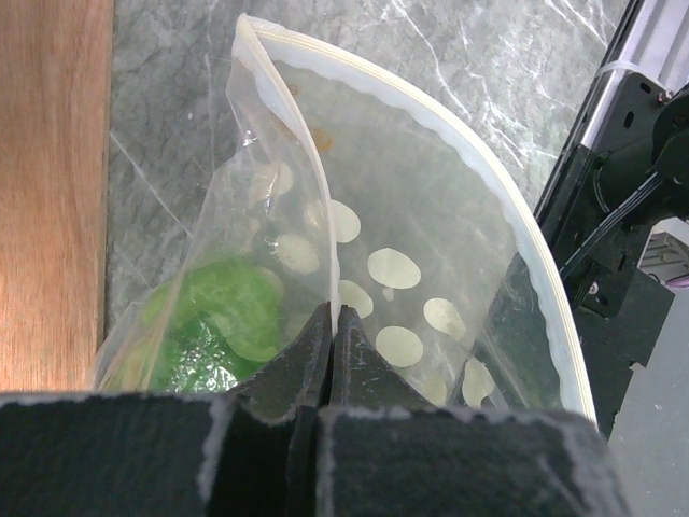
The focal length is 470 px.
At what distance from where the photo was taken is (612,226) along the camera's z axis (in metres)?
0.333

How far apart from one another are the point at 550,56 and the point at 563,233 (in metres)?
0.149

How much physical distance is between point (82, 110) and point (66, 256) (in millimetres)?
93

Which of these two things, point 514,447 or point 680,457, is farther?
point 680,457

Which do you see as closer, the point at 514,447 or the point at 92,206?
the point at 514,447

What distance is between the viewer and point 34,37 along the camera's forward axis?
0.296m

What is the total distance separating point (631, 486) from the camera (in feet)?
1.096

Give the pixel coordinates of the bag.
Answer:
(211, 324)

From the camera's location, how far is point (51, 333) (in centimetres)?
27.6

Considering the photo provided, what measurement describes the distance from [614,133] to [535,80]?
7.6cm

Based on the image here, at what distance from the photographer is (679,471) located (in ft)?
1.125

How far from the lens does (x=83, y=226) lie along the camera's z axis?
286 millimetres

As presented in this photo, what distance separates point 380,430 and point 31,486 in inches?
0.92

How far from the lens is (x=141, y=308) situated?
0.294 m

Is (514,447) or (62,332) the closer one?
(514,447)

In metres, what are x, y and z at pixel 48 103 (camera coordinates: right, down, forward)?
(-0.183, -0.096, 0.292)

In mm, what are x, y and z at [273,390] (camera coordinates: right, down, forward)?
(-12, 23, 80)

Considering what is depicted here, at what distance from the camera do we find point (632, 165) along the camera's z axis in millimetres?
316
